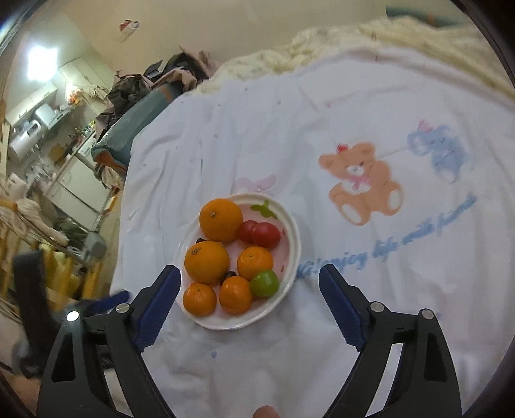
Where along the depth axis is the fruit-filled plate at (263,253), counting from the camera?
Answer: 23.1 cm.
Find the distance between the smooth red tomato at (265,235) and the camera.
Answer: 24.0 cm.
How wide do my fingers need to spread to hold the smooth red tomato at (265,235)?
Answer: 3.6 cm.
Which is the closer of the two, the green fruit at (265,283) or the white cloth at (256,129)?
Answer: The green fruit.
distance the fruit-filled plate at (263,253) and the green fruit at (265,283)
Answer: 4.2 cm.
